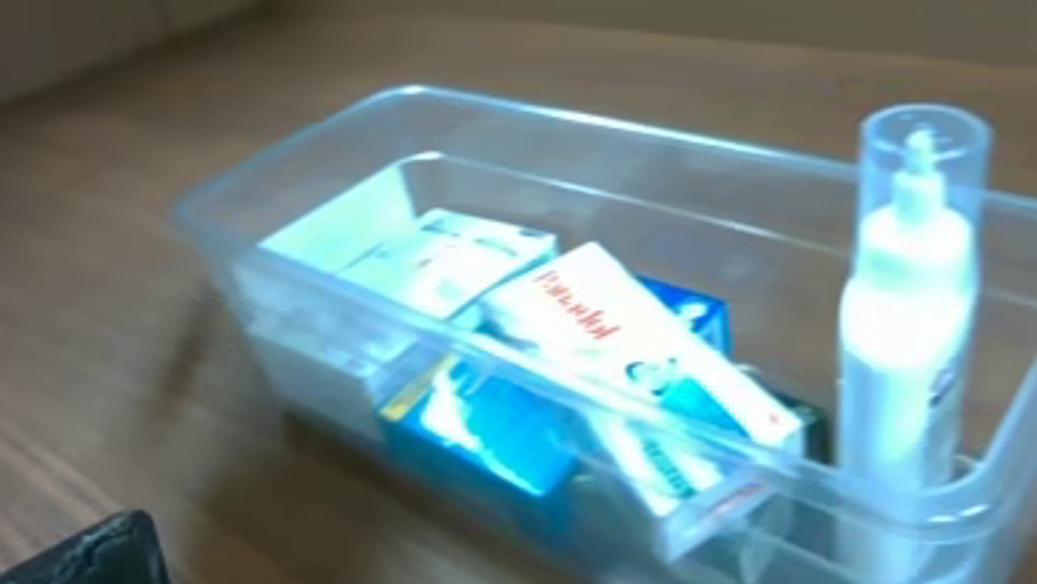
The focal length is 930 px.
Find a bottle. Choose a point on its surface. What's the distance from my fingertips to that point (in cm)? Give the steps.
Where the fingertips would meet: pixel (633, 561), depth ≈ 9.5 cm
Bottle: pixel (907, 383), depth ≈ 23.0 cm
Ahead = object depth - fingertip depth = 23.0 - 9.5 = 13.5 cm
Right of the fingertips ≈ 6.8 cm
Down from the fingertips ≈ 0.5 cm
Straight-line distance = sqrt(ahead^2 + right^2 + down^2) = sqrt(13.5^2 + 6.8^2 + 0.5^2) = 15.1 cm
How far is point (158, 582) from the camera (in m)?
0.093
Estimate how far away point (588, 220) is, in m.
0.403
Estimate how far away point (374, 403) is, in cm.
33.2
